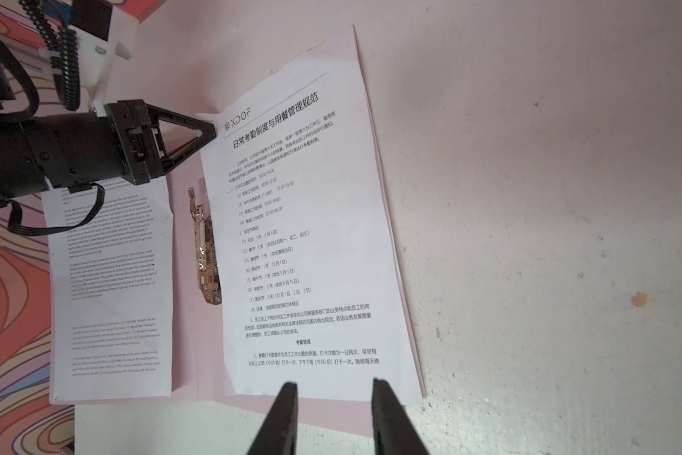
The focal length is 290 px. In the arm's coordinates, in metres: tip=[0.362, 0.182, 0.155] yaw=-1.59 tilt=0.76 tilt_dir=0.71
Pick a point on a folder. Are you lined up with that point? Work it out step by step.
Folder: at (185, 355)
Going straight down, the gripper lands at: (429, 318)
Error right in the picture ≈ -0.314 m
Error up in the picture ≈ -0.076 m
Picture right, in the arm's axes = (cos(yaw), sin(yaw)) = (cos(-1.59), sin(-1.59)) = (-0.019, -1.000)
Picture up, in the arm's axes = (-sin(yaw), cos(yaw)) = (1.000, -0.019)
Move = error right × picture right + error up × picture up = -0.314 × (-0.019, -1.000) + (-0.076) × (1.000, -0.019) = (-0.070, 0.315) m
New position = tip + move = (0.362, 0.182) + (-0.070, 0.315) = (0.292, 0.497) m
Length of the move = √((-0.070)² + 0.315²) = 0.323 m
Lined up (within 0.02 m)? 0.323 ≥ 0.02, so no
